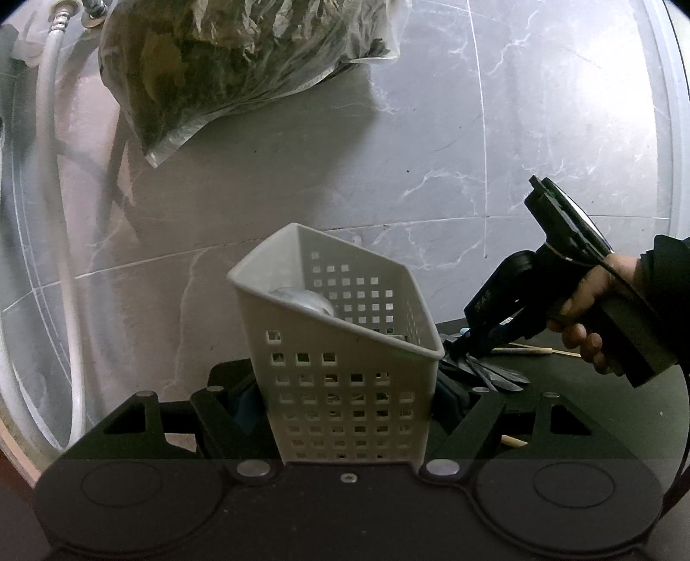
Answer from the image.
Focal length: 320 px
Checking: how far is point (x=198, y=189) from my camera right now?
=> 29.9 centimetres from the camera.
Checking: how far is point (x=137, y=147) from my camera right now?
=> 26.2 centimetres from the camera.
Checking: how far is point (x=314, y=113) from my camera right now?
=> 30.0 centimetres from the camera.
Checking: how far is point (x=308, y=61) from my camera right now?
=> 18.9 centimetres from the camera.
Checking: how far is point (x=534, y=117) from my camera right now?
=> 35.8 centimetres from the camera.
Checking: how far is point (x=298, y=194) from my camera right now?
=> 32.9 centimetres from the camera.
